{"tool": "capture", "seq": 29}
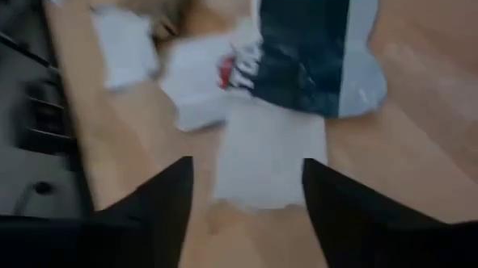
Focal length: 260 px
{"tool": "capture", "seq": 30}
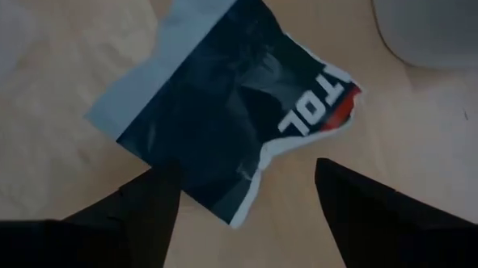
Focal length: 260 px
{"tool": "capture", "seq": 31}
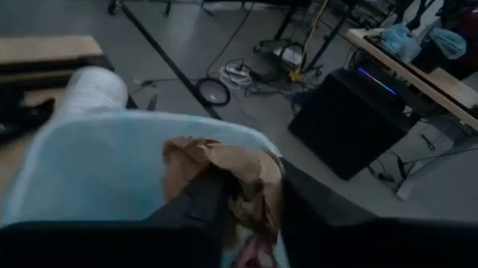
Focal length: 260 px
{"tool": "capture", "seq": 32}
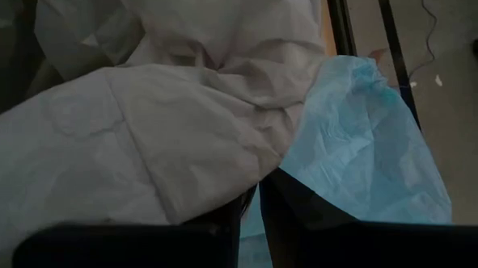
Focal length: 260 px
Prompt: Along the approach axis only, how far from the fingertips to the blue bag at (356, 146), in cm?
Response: 10.9 centimetres

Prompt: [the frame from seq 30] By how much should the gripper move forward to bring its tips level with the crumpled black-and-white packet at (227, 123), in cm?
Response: 3.9 centimetres

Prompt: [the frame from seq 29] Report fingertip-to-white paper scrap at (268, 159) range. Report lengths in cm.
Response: 6.3 centimetres

